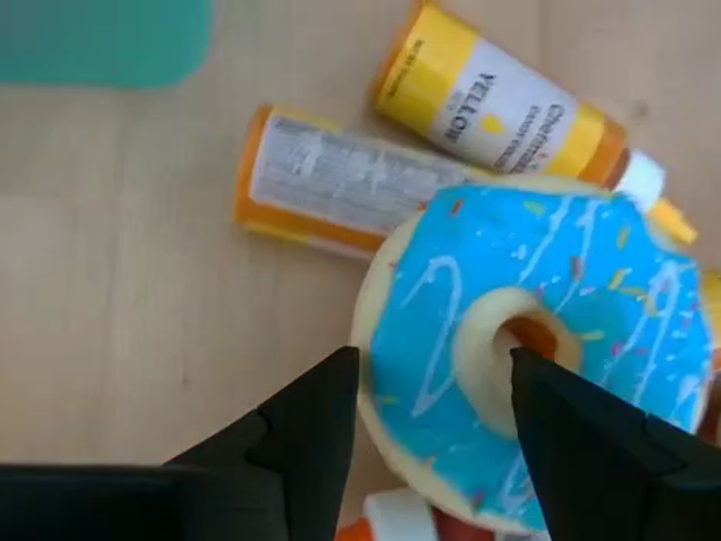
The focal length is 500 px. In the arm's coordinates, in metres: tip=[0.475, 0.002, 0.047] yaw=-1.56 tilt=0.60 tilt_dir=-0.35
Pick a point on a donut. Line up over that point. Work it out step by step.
Donut: pixel (527, 267)
Spot straight below the gripper: (432, 369)
Gap right in the image ~ 0.016 m
Gap up in the image ~ 0.021 m
Image right, in the arm's axes = (cos(yaw), sin(yaw)) = (cos(-1.56), sin(-1.56)) = (0.011, -1.000)
Image up, in the arm's axes = (-sin(yaw), cos(yaw)) = (1.000, 0.011)
Move = gap right * image right + gap up * image up = 0.016 * (0.011, -1.000) + 0.021 * (1.000, 0.011) = (0.021, -0.016) m
Goal = tip + move = (0.475, 0.002) + (0.021, -0.016) = (0.496, -0.014) m
Distance to move = sqrt(0.021**2 + (-0.016)**2) = 0.026 m
Lined up to begin with (within 0.02 m)? 0.026 >= 0.02, so no
